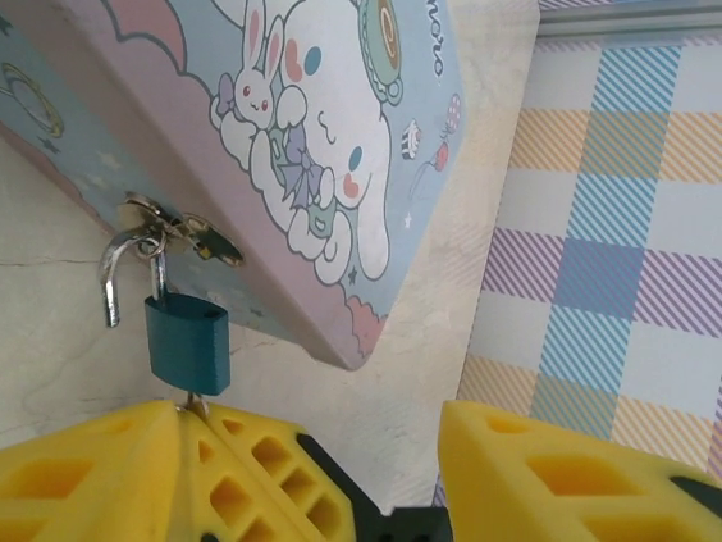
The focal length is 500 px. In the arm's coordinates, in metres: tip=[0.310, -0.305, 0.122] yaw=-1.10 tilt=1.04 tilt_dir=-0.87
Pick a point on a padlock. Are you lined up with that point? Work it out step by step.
Padlock: at (188, 328)
Going straight down, the gripper lands at: (5, 314)
Offset right in the image ≈ 0.018 m
Offset up in the image ≈ 0.001 m
Image right, in the arm's axes = (cos(yaw), sin(yaw)) = (cos(-1.10), sin(-1.10)) = (0.454, -0.891)
Image up, in the arm's axes = (-sin(yaw), cos(yaw)) = (0.891, 0.454)
Move = offset right × image right + offset up × image up = 0.018 × (0.454, -0.891) + 0.001 × (0.891, 0.454) = (0.009, -0.016) m
New position = tip + move = (0.310, -0.305) + (0.009, -0.016) = (0.319, -0.321) m
Distance to move = √(0.009² + (-0.016)²) = 0.018 m
Lined up (within 0.02 m)? 0.018 < 0.02, so yes
